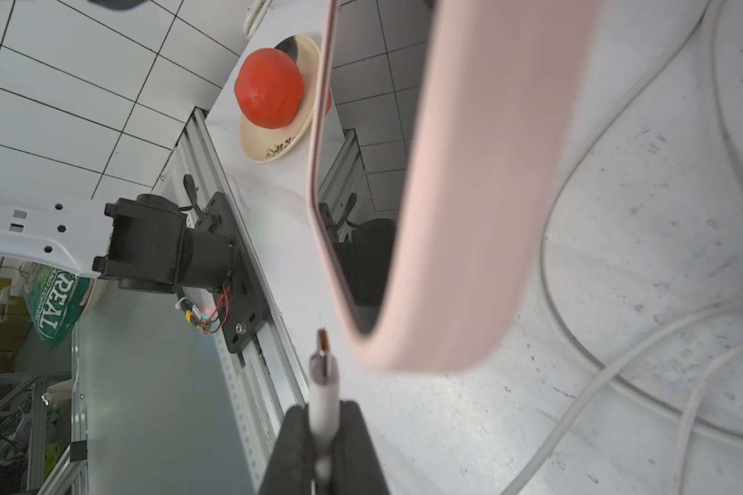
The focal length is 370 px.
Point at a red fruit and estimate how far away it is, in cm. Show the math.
Location: (269, 83)
Opposite edges: (238, 76), (300, 100)
Span in the image = √((300 − 238)² + (100 − 76)²) = 66 px
Real span ≈ 7.3 cm
Depth = focal length × real span ÷ span in the image = 370 × 7.3 ÷ 66 = 40.9 cm
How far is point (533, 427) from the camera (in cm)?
21.3
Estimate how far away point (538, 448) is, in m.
0.209
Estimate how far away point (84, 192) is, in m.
0.652
